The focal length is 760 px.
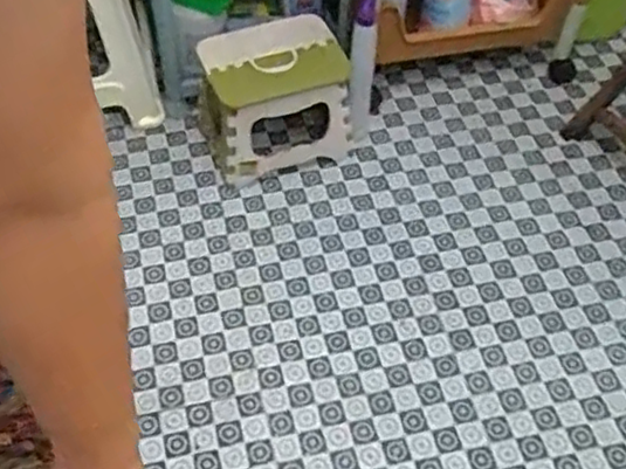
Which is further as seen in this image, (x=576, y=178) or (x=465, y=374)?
(x=576, y=178)

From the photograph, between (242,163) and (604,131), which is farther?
(604,131)

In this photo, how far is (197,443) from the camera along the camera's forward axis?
3.510 ft

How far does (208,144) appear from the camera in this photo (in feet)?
4.55

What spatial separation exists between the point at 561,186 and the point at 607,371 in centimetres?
38.0

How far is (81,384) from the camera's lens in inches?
15.23

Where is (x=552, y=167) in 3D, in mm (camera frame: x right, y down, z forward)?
(445, -123, 1431)

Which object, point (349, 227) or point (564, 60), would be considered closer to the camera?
point (349, 227)

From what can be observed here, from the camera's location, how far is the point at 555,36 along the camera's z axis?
4.939ft

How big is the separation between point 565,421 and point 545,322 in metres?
0.17

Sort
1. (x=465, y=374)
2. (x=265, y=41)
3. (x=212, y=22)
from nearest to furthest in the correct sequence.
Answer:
1. (x=465, y=374)
2. (x=265, y=41)
3. (x=212, y=22)

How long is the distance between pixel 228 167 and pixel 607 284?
2.217ft

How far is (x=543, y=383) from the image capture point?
3.807ft

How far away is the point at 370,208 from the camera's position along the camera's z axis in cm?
136.5

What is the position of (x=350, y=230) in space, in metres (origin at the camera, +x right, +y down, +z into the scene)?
(0.065, -0.006, 1.332)

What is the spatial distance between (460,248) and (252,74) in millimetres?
457

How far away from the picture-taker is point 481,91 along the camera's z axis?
152.6cm

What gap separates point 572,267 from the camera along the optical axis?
4.216ft

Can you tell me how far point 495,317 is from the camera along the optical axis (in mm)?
1226

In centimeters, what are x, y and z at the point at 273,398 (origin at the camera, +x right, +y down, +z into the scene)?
(-5.9, 24.4, 112.4)

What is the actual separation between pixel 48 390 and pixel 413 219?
1.01 meters

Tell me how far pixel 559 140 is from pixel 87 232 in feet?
4.21

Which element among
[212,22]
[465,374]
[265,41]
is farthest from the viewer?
[212,22]
